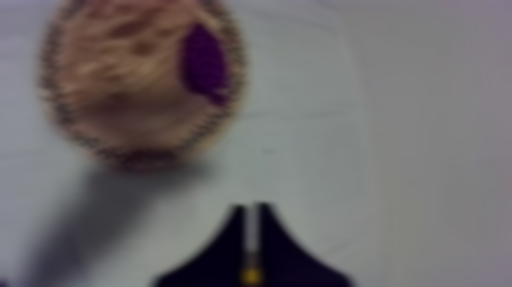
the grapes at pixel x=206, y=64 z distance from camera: 36.9 centimeters
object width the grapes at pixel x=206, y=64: 6.4 centimeters
